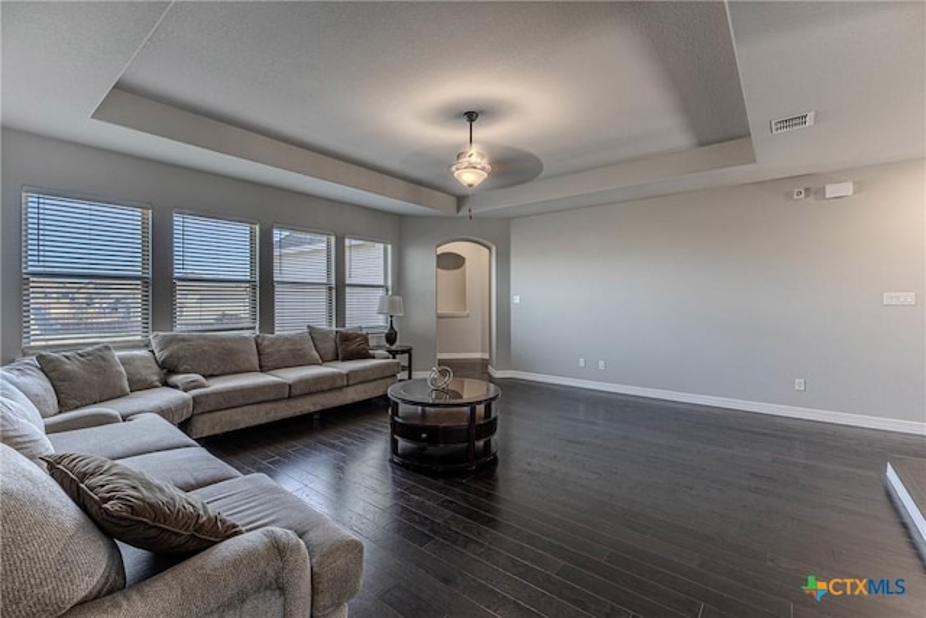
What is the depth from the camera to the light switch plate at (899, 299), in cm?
405.5
